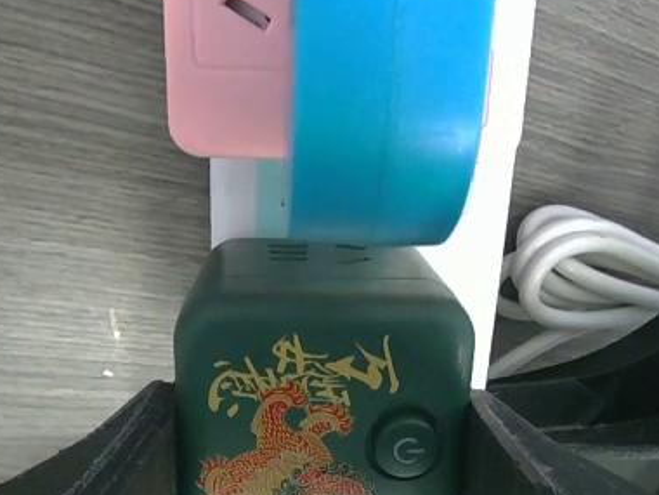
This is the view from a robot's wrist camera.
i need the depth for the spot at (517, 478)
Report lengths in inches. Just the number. 4
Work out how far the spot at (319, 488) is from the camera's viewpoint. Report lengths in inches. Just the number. 5
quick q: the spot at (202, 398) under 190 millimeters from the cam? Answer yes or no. yes
